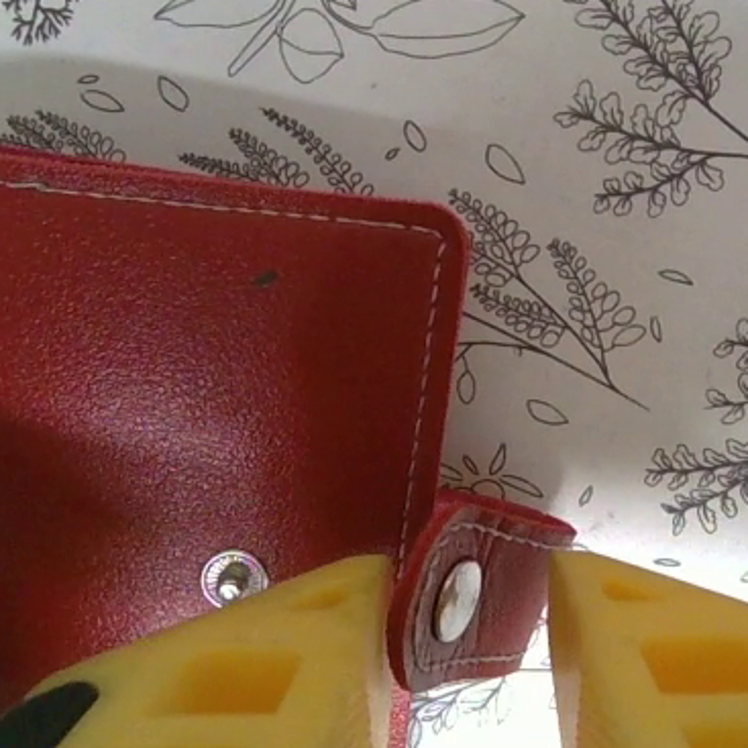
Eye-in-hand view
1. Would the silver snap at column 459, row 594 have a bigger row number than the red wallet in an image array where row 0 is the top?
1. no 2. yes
2.
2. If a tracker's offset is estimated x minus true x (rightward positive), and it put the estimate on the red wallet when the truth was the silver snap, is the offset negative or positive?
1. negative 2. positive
1.
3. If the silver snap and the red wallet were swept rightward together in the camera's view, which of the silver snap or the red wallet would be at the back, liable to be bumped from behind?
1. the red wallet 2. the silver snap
1.
